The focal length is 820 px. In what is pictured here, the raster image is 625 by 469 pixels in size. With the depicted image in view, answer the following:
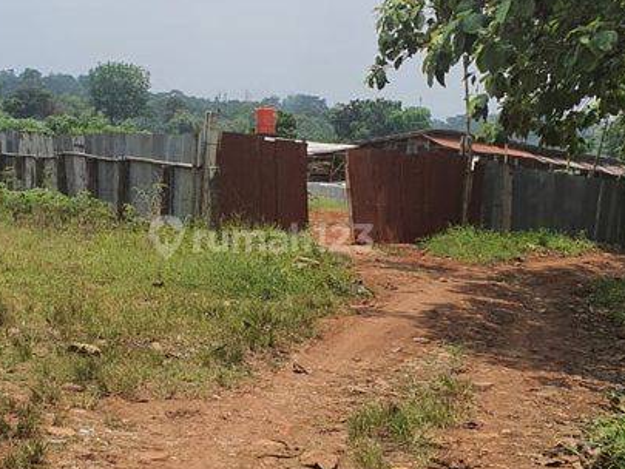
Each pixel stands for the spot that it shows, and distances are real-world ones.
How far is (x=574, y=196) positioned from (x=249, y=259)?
8.61 metres

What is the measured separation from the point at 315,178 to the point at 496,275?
79.0 ft

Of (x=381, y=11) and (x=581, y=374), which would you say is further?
(x=381, y=11)

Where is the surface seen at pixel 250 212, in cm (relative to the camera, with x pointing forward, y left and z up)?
(1208, 91, 33)

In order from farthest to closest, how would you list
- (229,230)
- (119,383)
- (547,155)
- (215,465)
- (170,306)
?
(547,155) → (229,230) → (170,306) → (119,383) → (215,465)

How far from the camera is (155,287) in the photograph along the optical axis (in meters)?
8.41

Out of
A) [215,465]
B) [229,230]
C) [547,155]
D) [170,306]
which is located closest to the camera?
[215,465]

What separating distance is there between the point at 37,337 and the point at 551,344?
4.40m

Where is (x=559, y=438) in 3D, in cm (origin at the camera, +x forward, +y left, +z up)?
(487, -143, -119)

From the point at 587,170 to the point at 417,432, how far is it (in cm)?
2404

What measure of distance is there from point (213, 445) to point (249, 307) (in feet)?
10.2

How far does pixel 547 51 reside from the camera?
21.9 ft

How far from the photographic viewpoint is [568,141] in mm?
11283

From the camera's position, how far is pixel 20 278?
834 cm

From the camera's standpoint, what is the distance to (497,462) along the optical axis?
4.44 meters

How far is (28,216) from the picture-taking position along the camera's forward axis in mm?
13125

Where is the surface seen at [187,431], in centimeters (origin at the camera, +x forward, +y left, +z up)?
(463, 71, -112)

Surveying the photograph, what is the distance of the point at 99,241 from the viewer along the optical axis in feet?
36.4

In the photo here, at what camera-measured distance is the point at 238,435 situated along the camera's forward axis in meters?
4.63

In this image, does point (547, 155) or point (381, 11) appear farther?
point (547, 155)

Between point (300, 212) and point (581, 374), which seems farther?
point (300, 212)

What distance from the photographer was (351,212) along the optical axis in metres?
13.1

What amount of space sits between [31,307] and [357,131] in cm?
6471
